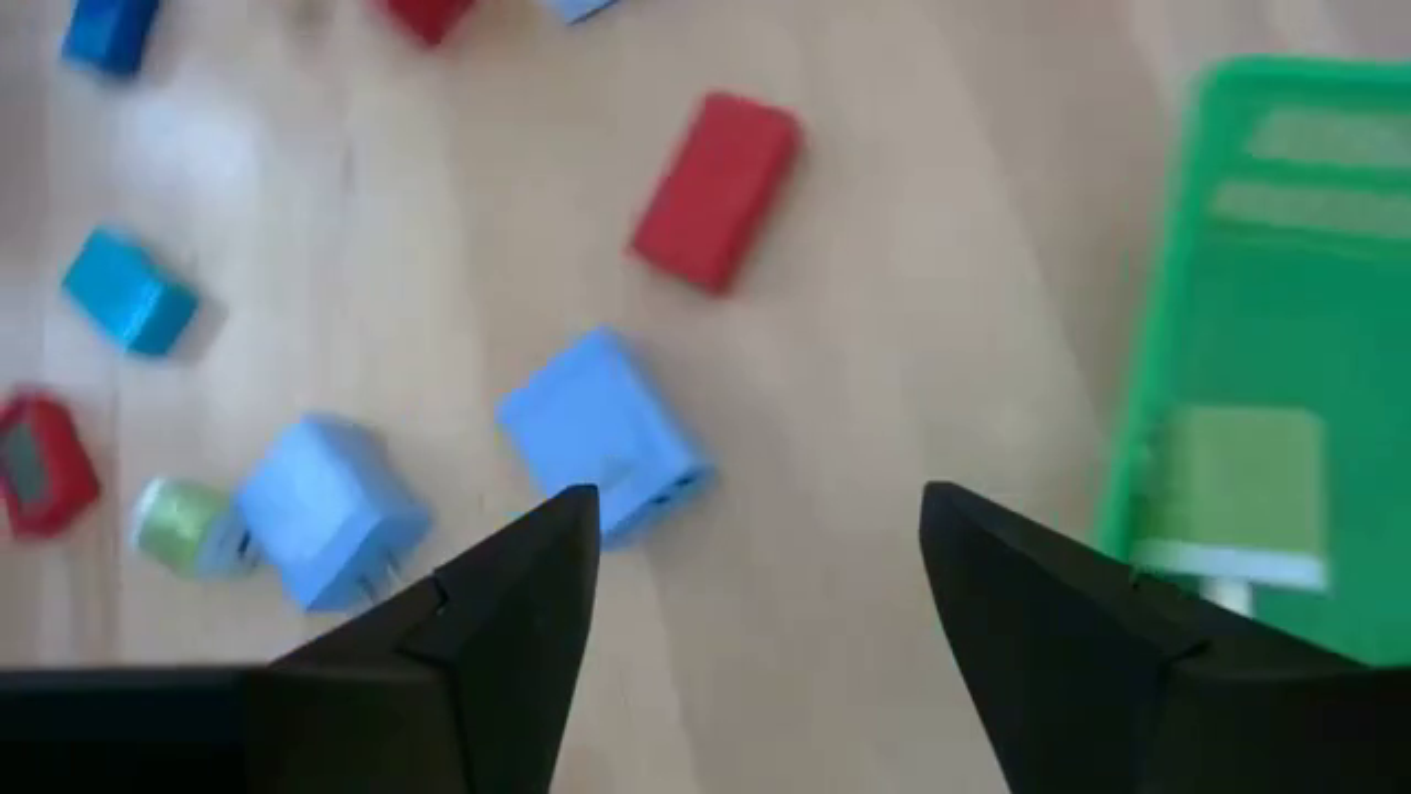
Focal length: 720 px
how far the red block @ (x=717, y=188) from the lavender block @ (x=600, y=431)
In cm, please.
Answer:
8.8 centimetres
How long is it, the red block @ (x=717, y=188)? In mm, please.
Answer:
65 millimetres
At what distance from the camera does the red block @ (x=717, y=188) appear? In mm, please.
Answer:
234 millimetres
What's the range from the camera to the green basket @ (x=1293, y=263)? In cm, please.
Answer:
19.4 centimetres
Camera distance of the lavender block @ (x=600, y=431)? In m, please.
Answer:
0.219 metres
